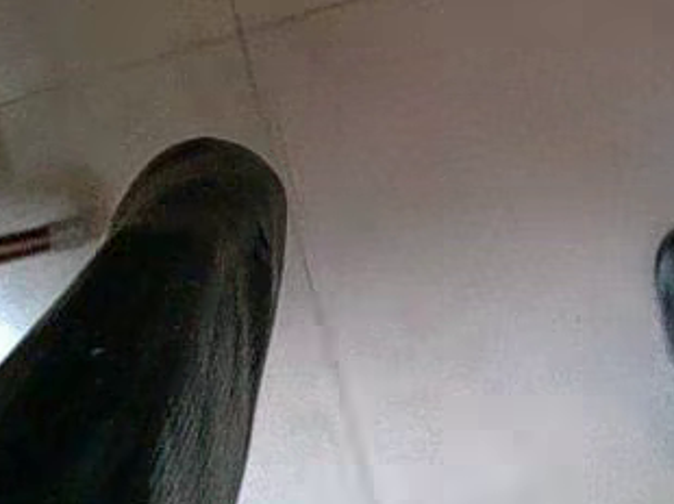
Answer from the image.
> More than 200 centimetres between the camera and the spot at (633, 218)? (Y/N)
N.
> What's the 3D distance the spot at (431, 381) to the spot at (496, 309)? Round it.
8 centimetres.
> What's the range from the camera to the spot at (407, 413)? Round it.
72 centimetres.
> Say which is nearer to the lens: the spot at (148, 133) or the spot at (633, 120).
The spot at (633, 120).
